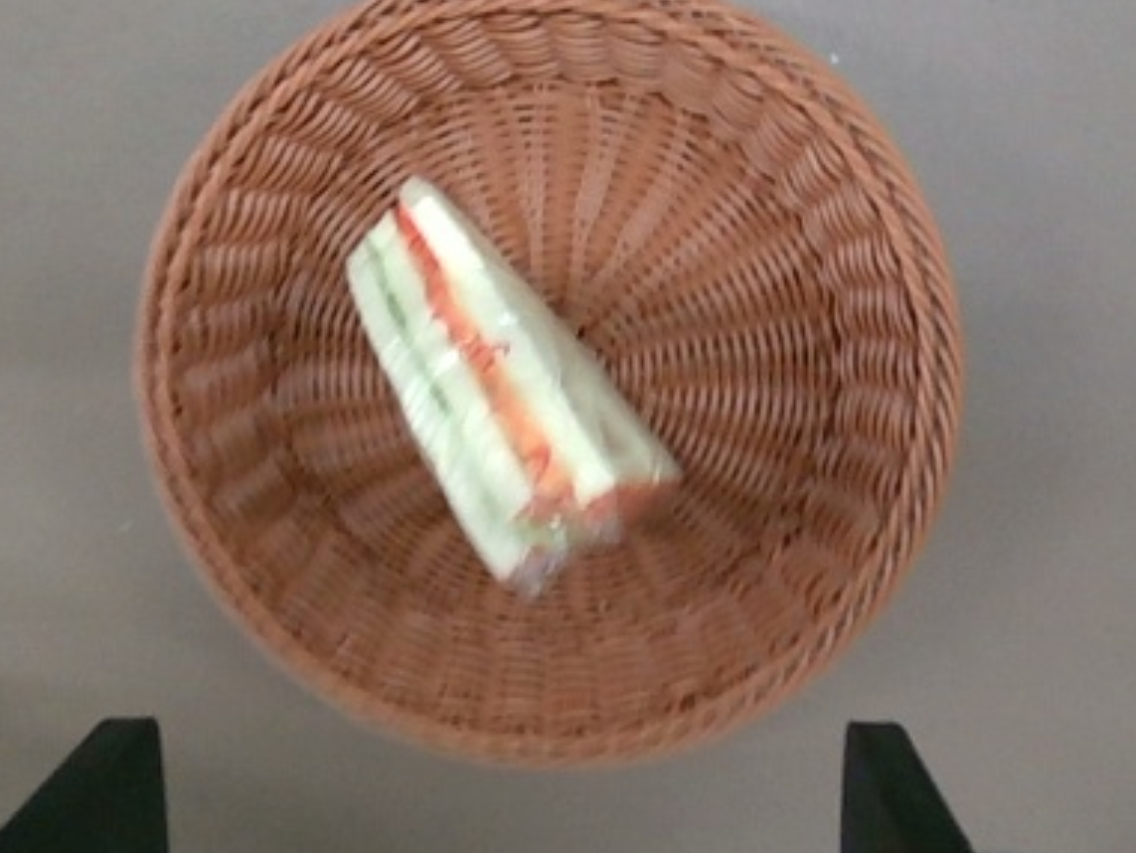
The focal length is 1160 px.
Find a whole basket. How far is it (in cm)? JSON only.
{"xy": [693, 189], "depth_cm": 43.2}
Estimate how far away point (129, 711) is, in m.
0.505
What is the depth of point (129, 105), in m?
0.446
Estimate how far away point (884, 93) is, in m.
0.440
